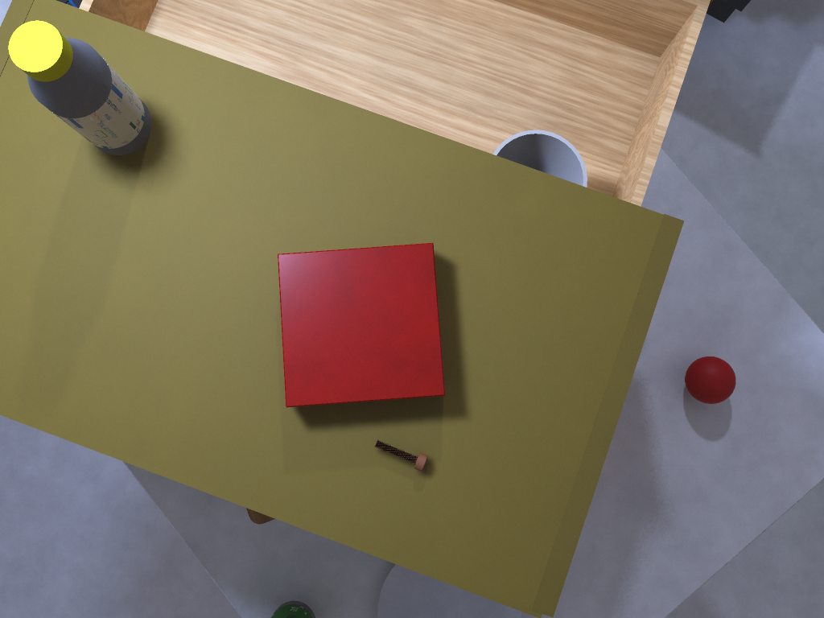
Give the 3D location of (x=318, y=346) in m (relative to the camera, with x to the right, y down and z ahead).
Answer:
(-0.061, 0.024, 0.496)

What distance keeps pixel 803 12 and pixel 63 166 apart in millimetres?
1714

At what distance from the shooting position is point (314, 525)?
20.10 inches

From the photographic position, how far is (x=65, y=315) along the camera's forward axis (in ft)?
1.73

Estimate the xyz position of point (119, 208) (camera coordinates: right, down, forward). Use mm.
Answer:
(-206, -71, 535)

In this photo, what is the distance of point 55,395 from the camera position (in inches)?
20.49

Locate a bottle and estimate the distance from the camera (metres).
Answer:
(80, 88), 0.447 metres

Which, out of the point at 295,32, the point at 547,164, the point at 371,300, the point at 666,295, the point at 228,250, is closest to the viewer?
the point at 371,300

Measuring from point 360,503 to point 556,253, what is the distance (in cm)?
21.9

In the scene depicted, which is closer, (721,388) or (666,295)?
(721,388)

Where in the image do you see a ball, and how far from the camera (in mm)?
(710,380), 880 mm

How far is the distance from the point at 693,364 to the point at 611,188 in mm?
330

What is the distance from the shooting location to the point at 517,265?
53.1 centimetres

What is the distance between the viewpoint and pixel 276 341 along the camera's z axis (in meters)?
0.53

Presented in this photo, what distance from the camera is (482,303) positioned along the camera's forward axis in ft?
1.73

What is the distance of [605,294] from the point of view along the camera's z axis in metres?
0.53

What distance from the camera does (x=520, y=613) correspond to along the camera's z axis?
0.89m

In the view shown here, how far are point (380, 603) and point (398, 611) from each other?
0.03 m

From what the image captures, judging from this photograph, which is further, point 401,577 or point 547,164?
point 401,577
